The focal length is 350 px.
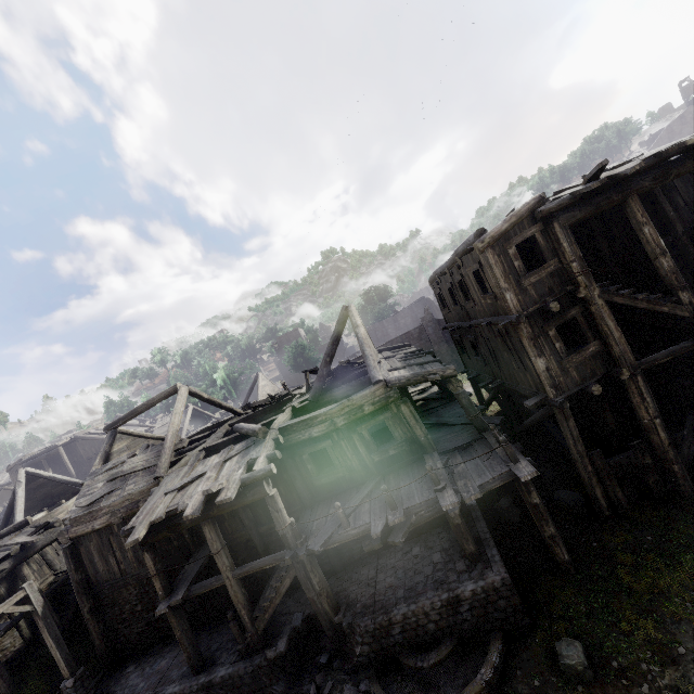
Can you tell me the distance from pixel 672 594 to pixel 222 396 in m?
48.0

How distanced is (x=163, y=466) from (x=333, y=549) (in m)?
7.28

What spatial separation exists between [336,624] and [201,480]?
6.06 m

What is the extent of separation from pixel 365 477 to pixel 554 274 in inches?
364

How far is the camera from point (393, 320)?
174ft

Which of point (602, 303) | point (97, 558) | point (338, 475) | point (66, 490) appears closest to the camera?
point (602, 303)

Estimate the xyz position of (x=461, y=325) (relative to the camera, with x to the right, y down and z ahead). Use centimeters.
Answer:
(550, -102, 1669)

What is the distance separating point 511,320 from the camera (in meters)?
10.9

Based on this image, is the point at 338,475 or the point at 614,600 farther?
the point at 338,475

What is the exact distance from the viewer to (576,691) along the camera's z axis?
772cm

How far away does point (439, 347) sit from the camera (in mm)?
32938

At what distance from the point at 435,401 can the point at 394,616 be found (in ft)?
33.1

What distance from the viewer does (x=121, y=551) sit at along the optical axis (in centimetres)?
1354

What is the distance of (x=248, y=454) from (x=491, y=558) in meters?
8.00

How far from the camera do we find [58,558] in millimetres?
19875

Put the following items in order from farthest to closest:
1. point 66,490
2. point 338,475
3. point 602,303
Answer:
1. point 66,490
2. point 338,475
3. point 602,303

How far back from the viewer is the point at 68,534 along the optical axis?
13.7m

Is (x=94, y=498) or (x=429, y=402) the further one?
(x=429, y=402)

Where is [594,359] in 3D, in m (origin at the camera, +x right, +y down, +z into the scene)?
(7.69, 0.39, 10.77)

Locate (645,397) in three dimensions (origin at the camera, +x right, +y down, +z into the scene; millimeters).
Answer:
(8939, 1509, 10383)

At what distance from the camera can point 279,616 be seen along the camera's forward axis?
39.3 feet

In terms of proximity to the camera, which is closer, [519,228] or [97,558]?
[519,228]

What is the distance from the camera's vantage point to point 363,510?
1094 cm
